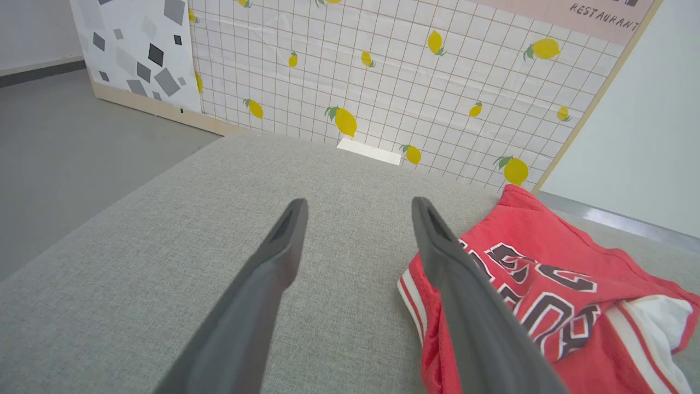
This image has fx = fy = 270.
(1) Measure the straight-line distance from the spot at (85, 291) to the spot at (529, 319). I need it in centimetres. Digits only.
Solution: 32
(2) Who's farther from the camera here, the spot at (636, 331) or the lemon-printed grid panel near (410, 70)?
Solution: lemon-printed grid panel near (410, 70)
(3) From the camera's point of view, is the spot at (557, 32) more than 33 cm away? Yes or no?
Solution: Yes
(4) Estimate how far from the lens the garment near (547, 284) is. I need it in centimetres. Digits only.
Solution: 18
